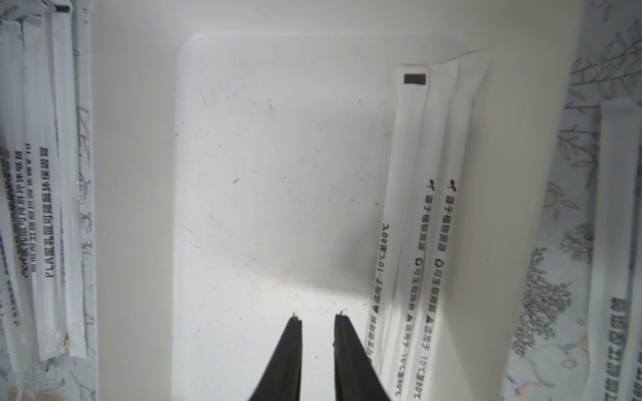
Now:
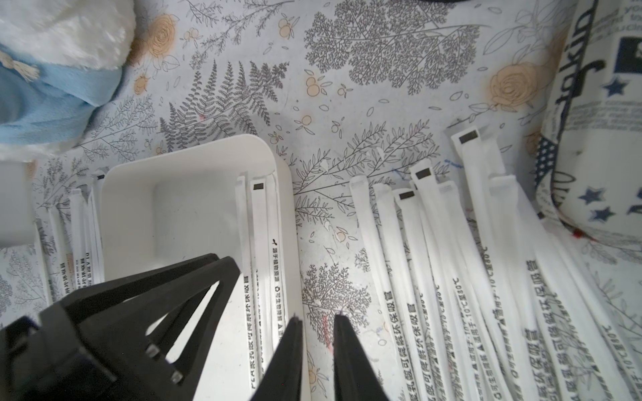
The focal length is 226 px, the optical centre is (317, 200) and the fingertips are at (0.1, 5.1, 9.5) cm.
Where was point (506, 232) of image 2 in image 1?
out of view
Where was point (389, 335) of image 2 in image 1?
[588, 357]
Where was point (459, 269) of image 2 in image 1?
out of view
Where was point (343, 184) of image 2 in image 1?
[582, 110]
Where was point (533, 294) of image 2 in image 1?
out of view
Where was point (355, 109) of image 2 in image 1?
out of view
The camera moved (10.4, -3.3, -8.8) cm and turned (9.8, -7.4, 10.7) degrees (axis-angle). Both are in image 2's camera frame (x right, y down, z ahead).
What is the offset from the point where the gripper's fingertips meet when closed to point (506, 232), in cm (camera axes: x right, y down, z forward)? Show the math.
In image 1: out of view, so can't triangulate
Depth by eye ≈ 13.6 cm
Right of the camera = (x - centre x) · depth / focal length = (506 - 317) · 13.6 / 226 = 11.4 cm
Down from the camera = (y - centre y) · depth / focal length = (232 - 200) · 13.6 / 226 = 1.9 cm
From the fingertips = (right, down, depth) - fingertips = (11.4, 1.9, 13.6) - (0.1, 5.1, 9.5) = (11.3, -3.2, 4.1) cm
Between the fingers? no
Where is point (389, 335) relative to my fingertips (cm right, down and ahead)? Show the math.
In image 1: (588, 357)
Lens distortion: small
With the camera's turn undone = (588, 357) rotated by (-9.8, 7.4, -10.7) degrees = (768, 387)
Disparity in x = 768 - 389 = 379 px
Pixels from centre = 768 - 317 = 451 px
Depth = (focal length · move right - pixels from centre · move ahead) / disparity = (226 · 10.4 - 451 · (-8.8)) / 379 = (2350.4 - (-3968.8)) / 379 = 6319.2 / 379 = 16.7 cm
Right of the camera ≈ 5.3 cm
Down from the camera ≈ 9.3 cm
From the fingertips = (right, down, depth) - fingertips = (5.3, 9.3, 16.7) - (0.1, 5.1, 9.5) = (5.2, 4.2, 7.2) cm
Between the fingers? no
